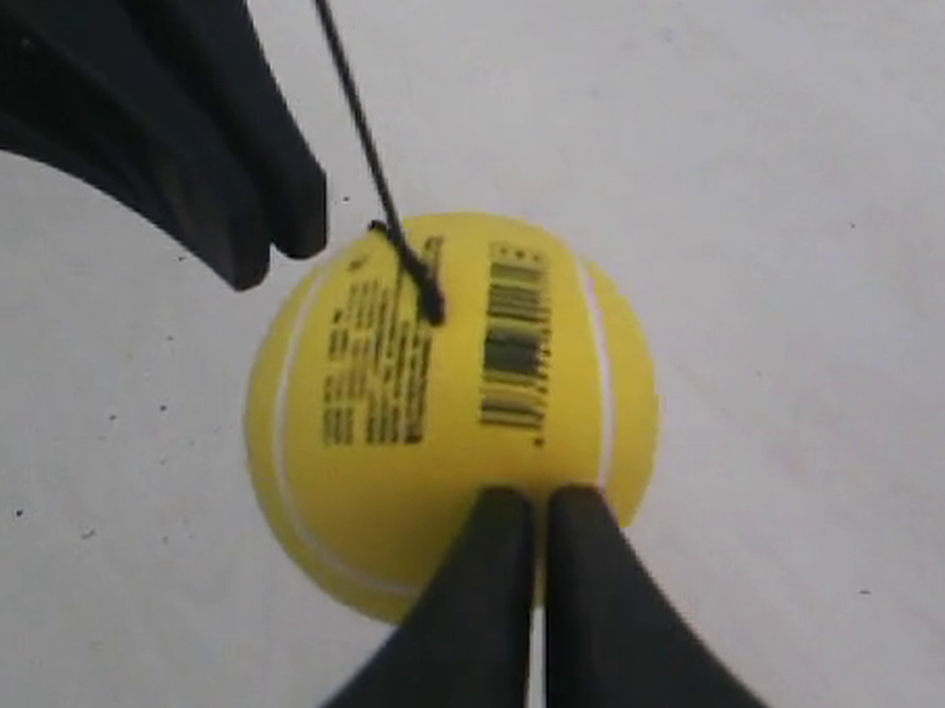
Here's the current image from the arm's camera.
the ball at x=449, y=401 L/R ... left
